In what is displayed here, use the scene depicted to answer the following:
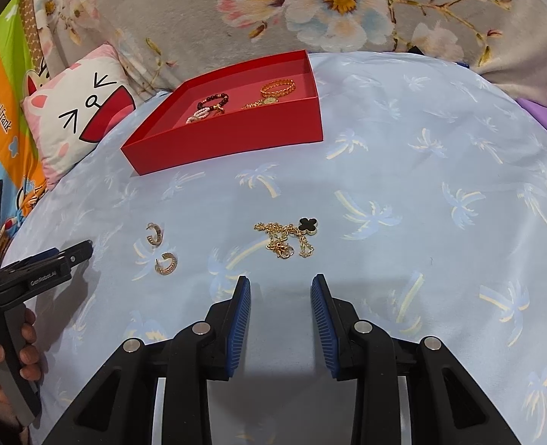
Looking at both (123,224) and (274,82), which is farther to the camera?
(274,82)

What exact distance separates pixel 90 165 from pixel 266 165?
0.443 metres

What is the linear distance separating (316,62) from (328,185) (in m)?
0.337

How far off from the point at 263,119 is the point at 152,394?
0.221 meters

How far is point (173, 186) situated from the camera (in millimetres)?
234

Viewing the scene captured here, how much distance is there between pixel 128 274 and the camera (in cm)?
16.6

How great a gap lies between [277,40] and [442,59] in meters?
0.375

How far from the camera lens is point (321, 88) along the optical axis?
31.1 cm

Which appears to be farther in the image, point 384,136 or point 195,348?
point 384,136

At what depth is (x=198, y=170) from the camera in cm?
24.1

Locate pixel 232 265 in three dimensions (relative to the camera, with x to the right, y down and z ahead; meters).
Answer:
(-0.027, 0.028, 0.151)

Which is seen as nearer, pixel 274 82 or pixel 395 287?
pixel 395 287

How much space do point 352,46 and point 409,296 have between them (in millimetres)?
520

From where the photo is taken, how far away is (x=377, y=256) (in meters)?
0.131

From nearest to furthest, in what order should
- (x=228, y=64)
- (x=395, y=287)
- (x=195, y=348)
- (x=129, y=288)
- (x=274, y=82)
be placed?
1. (x=195, y=348)
2. (x=395, y=287)
3. (x=129, y=288)
4. (x=274, y=82)
5. (x=228, y=64)

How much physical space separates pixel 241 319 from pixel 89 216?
0.935 feet

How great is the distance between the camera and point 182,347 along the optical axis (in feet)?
0.220

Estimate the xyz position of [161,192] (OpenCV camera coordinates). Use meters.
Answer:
(-0.120, -0.032, 0.231)

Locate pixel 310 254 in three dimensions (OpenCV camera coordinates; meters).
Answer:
(0.023, 0.020, 0.144)

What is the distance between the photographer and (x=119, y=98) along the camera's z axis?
47.9cm

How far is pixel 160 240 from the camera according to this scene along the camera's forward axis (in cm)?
18.3

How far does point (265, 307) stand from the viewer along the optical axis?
0.128 meters

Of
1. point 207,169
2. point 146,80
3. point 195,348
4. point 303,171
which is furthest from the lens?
point 146,80
